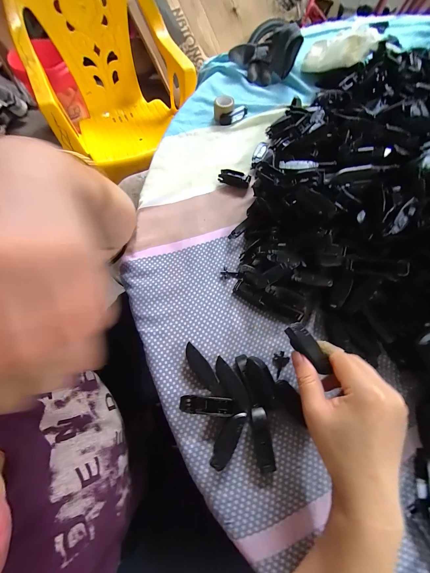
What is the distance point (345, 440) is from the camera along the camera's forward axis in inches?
6.85

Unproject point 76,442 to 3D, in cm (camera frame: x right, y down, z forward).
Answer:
(-14.2, 16.0, 24.1)

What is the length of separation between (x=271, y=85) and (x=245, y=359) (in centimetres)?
53.1

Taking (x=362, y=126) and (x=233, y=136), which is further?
(x=233, y=136)

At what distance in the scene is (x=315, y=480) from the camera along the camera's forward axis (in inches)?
8.98

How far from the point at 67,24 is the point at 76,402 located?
1459 millimetres

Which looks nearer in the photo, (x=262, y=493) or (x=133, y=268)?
(x=262, y=493)

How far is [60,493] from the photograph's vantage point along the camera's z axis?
198 mm

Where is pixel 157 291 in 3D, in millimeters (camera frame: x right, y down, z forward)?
(-73, 6, 297)

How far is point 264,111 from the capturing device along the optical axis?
0.430 meters

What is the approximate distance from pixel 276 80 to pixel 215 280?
45.7cm

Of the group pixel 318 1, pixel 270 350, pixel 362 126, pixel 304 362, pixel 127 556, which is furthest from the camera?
pixel 318 1

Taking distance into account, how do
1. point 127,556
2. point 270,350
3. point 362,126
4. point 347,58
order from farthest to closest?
point 347,58 → point 127,556 → point 362,126 → point 270,350

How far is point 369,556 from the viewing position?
156mm

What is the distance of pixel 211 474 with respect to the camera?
23.1 centimetres

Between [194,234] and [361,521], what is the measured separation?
316 mm

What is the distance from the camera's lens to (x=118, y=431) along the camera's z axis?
0.292 metres

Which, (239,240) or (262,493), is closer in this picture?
(262,493)

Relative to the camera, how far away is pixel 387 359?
271 mm

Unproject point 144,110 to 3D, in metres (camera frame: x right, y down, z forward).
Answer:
(-0.353, -0.876, 1.168)

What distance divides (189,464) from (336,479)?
0.136 m

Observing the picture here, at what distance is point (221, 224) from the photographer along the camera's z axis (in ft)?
1.102

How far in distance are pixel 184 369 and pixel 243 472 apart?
115mm
